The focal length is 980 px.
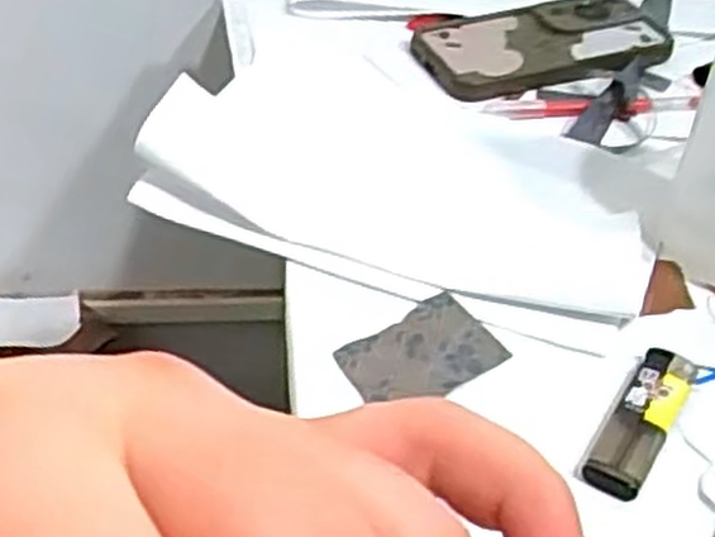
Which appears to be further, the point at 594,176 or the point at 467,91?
the point at 467,91

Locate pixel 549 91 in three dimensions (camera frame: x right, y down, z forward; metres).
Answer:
(0.117, -0.108, 0.607)

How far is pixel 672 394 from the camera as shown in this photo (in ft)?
1.358

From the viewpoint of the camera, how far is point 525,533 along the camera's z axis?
0.483ft

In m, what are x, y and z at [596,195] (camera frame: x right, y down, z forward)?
(0.126, -0.038, 0.526)

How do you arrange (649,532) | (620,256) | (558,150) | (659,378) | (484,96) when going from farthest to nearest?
(484,96) → (558,150) → (620,256) → (659,378) → (649,532)

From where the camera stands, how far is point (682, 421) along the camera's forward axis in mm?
415

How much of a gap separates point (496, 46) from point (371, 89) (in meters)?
0.083

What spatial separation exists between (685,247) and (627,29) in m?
0.208

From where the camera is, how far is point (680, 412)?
415 mm

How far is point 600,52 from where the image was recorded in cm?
63.1

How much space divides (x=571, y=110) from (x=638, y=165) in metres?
0.061

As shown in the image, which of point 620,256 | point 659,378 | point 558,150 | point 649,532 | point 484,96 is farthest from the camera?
point 484,96

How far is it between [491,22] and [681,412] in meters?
0.327

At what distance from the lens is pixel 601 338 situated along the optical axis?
44.6 cm

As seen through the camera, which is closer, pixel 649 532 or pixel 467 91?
pixel 649 532

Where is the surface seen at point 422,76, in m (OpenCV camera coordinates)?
(0.040, -0.121, 0.624)

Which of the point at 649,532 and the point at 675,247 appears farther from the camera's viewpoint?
the point at 675,247

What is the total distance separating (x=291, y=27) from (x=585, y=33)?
0.194 meters

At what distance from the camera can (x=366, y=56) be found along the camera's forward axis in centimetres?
64.6

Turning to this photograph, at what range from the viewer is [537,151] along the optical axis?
54.4cm

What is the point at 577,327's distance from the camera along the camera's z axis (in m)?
0.447

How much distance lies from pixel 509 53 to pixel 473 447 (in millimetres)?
492
